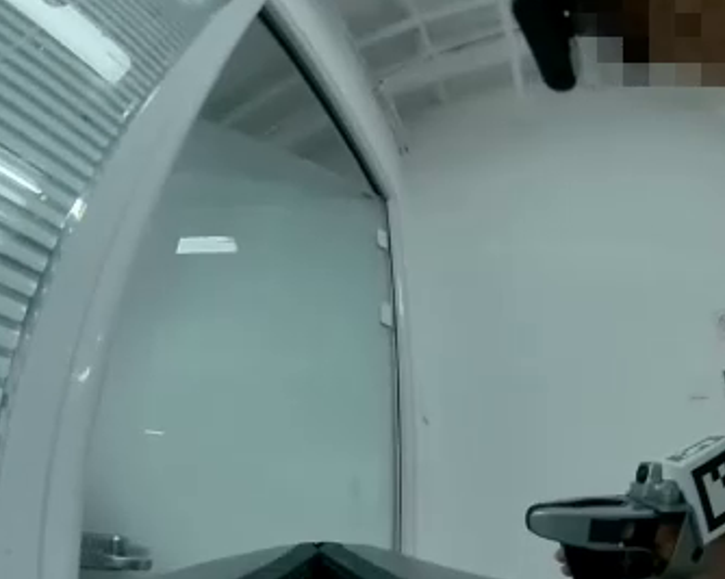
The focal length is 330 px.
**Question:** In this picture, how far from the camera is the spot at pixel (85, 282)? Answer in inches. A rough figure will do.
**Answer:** About 8 in.

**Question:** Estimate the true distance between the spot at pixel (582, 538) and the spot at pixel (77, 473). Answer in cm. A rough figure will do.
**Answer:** About 39 cm.

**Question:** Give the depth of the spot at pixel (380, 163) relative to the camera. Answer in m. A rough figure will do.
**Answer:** About 1.36 m.

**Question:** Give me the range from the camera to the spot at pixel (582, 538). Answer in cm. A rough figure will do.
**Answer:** About 19 cm.

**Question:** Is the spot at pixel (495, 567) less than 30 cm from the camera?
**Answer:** No.

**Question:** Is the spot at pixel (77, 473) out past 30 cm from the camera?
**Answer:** No.

